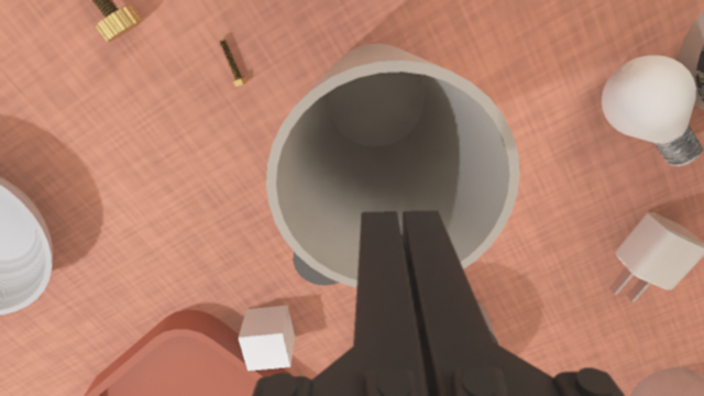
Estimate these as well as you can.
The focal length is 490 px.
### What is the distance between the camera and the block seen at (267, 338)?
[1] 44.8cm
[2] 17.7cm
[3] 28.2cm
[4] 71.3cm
[3]

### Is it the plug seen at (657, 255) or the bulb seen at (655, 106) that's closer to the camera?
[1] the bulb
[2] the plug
[1]

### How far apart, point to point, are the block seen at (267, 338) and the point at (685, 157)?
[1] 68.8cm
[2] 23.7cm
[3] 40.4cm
[2]

